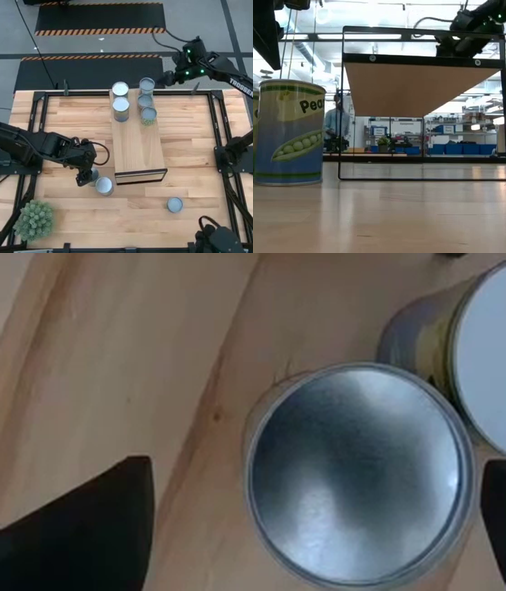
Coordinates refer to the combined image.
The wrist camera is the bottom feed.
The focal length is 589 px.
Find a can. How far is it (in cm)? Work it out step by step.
Position in the image: (358, 474)
Endpoints: (359, 365), (359, 589)
Apparent span = 589 − 365 = 224 px
Real span ≈ 6.8 cm
Depth = focal length × real span / apparent span = 589 × 6.8 / 224 = 17.9 cm
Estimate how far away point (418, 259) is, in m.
0.27
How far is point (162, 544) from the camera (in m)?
0.26
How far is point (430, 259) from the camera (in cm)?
27.1
